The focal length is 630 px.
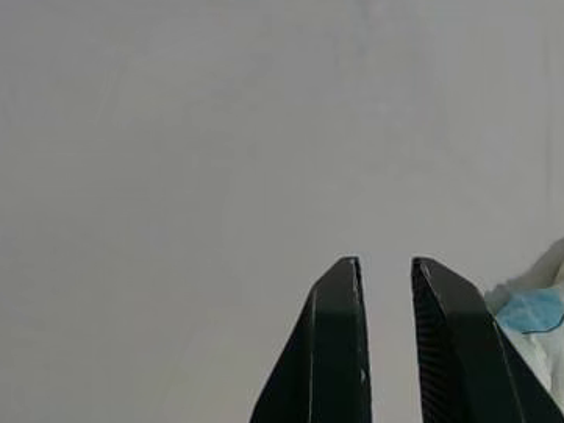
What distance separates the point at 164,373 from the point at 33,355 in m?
0.063

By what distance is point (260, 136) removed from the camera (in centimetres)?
40.8

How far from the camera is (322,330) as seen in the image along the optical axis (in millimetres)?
84

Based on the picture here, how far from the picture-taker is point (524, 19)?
0.783 meters

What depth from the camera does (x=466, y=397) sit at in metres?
0.073

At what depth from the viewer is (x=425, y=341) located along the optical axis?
0.097 meters

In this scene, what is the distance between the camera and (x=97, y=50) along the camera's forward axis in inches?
13.91

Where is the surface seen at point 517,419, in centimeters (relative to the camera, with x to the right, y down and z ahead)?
(2.7, 2.4, 7.1)

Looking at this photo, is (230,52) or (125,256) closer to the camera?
(125,256)

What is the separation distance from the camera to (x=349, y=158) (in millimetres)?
457

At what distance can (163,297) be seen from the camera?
0.331 metres

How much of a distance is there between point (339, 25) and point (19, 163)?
0.957 feet

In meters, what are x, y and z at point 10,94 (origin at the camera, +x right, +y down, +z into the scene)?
(-0.131, -0.057, 0.315)

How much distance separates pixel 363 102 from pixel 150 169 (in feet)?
0.675

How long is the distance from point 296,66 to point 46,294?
24.2 cm

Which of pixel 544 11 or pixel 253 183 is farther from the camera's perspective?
pixel 544 11

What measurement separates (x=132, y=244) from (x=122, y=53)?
0.112 m

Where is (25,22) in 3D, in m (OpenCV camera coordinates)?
(-0.132, -0.098, 0.332)

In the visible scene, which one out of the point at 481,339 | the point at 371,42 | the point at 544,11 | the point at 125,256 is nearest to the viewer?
the point at 481,339

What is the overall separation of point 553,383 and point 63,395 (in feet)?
1.117

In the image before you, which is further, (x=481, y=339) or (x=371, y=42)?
(x=371, y=42)

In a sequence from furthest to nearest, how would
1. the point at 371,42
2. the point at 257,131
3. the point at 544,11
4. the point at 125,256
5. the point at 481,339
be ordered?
1. the point at 544,11
2. the point at 371,42
3. the point at 257,131
4. the point at 125,256
5. the point at 481,339

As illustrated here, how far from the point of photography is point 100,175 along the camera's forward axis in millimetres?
330
